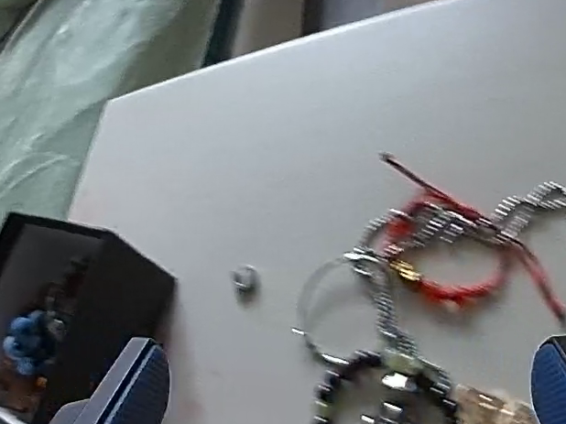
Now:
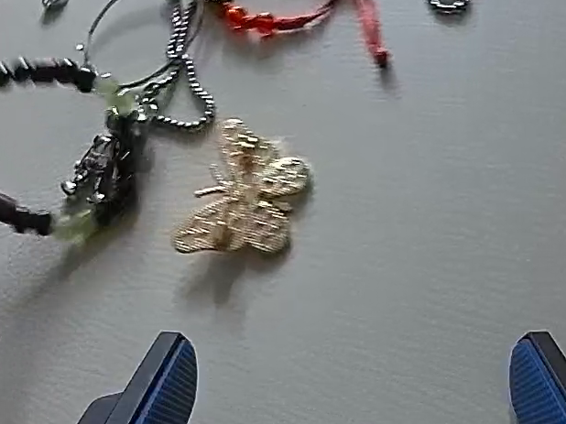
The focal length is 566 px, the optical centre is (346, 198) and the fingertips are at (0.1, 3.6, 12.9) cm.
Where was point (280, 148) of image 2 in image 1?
[505, 399]
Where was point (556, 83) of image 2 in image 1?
out of view
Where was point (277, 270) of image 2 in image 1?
out of view
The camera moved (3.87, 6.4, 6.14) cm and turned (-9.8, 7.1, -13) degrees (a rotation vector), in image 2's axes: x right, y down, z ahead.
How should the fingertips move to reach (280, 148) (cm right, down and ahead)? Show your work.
In image 1: (505, 399)
Lens distortion: too large to triangulate
Depth ≈ 15.7 cm
Right of the camera = (x - centre x) · depth / focal length = (280 - 346) · 15.7 / 566 = -1.8 cm
Down from the camera = (y - centre y) · depth / focal length = (148 - 198) · 15.7 / 566 = -1.4 cm
From the fingertips = (right, down, depth) - fingertips = (-1.8, -1.4, 15.7) - (0.1, 3.6, 12.9) = (-1.9, -5.0, 2.8) cm
Would the fingertips close on that exact spot? no
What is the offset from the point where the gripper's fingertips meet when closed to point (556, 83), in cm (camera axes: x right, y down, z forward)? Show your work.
In image 1: out of view, so can't triangulate
Depth ≈ 14.8 cm
Right of the camera ≈ 5.9 cm
Down from the camera ≈ -3.2 cm
From the fingertips = (right, down, depth) - fingertips = (5.9, -3.2, 14.8) - (0.1, 3.6, 12.9) = (5.8, -6.8, 1.9) cm
Would the fingertips close on that exact spot? no
